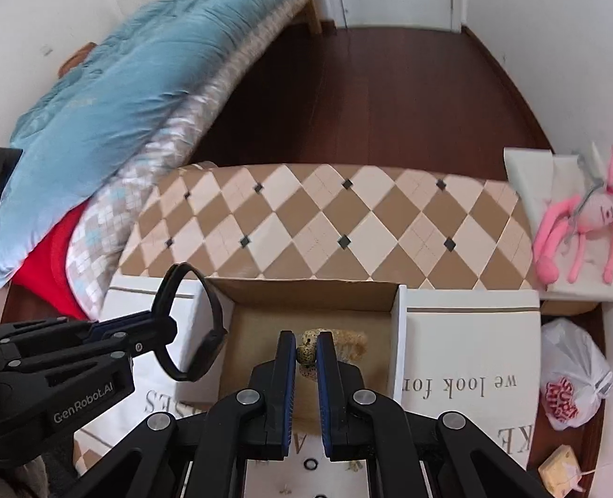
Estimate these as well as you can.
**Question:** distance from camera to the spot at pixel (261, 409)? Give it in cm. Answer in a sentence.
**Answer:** The camera sees the spot at pixel (261, 409) at a depth of 7.1 cm.

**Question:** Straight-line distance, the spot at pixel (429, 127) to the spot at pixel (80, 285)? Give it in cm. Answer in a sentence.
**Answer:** The 3D distance between the spot at pixel (429, 127) and the spot at pixel (80, 285) comes to 119.8 cm.

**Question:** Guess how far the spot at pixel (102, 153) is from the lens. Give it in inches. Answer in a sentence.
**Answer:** Looking through the camera, the spot at pixel (102, 153) is about 15.9 in away.

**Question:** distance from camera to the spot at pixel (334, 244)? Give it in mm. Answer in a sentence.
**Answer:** The spot at pixel (334, 244) sits 325 mm from the camera.

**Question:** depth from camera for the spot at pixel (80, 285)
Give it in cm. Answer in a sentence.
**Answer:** From the viewpoint of this photo, the spot at pixel (80, 285) is 37.8 cm away.

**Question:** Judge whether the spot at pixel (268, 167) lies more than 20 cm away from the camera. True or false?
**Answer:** true

